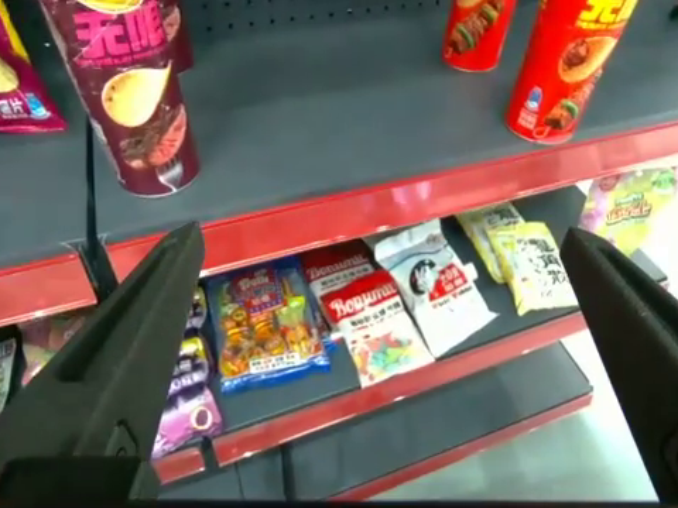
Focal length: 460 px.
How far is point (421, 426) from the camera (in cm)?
107.6
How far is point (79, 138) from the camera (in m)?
0.398
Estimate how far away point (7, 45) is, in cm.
39.1
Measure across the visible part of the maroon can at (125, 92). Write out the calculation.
Physical size ~ 6.1 cm
Edges: (83, 102), (177, 80)
Size in pixels = sqrt((177 - 83)**2 + (102 - 80)**2) = 97 px
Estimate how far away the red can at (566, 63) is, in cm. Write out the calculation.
Physical size ~ 6.2 cm
Edges: (529, 45), (598, 78)
Size in pixels = sqrt((598 - 529)**2 + (78 - 45)**2) = 76 px
Distance = focal length * physical size / size in pixels = 460 * 6.2 / 76 = 37.5 cm
